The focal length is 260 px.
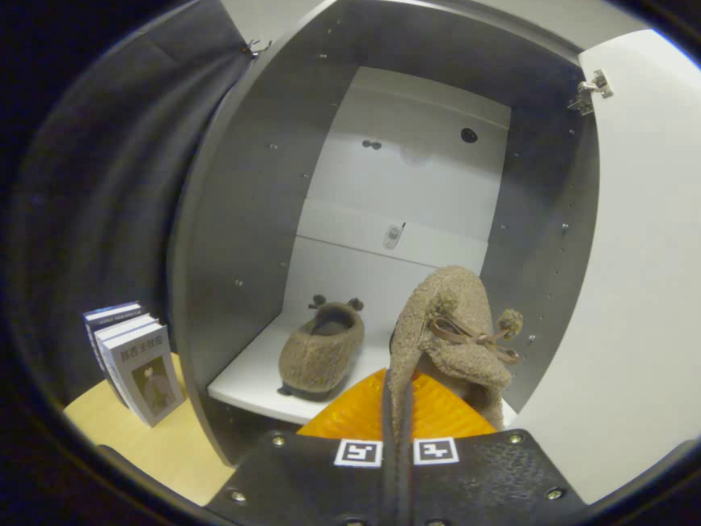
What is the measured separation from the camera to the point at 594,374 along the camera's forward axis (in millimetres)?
129

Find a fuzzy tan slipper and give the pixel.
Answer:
(450, 336)

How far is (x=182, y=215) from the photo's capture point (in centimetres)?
15.3

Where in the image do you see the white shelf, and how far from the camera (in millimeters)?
[257, 380], 235 millimeters

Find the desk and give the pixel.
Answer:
(142, 440)

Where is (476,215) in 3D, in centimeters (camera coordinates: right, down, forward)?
(23.2, -10.3, 44.7)

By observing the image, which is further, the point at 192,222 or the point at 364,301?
the point at 364,301

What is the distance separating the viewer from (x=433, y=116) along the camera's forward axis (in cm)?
43.4

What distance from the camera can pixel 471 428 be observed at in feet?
0.243

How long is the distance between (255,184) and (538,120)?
45.7 cm

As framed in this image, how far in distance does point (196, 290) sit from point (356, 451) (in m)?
0.175

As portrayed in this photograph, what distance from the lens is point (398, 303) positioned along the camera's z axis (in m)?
0.469

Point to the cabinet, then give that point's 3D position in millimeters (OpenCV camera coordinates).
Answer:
[240,205], at (-103, -59, 225)

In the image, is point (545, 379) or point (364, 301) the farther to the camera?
point (364, 301)

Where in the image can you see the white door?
(669, 271)

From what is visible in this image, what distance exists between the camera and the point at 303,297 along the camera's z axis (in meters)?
0.475

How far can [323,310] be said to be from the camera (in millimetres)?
335

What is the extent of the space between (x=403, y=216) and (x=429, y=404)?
398 millimetres

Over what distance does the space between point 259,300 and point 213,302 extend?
127 mm

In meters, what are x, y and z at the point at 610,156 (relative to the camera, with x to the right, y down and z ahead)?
(0.247, -0.127, 0.143)

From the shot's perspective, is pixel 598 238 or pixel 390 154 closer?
pixel 598 238

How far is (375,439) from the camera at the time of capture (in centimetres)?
7.7
